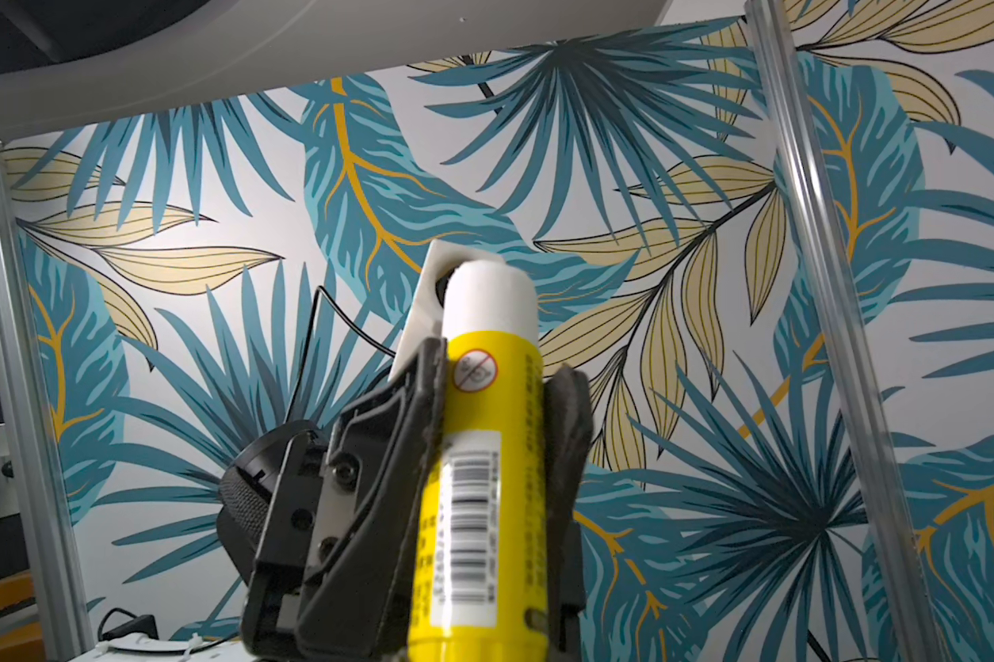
Q1. distance from camera to the barcode label? No need to be exact.
A1. Approximately 4 in

Q2. Compared to 0.86 in, is the barcode label wider? (yes/no)
A2. No

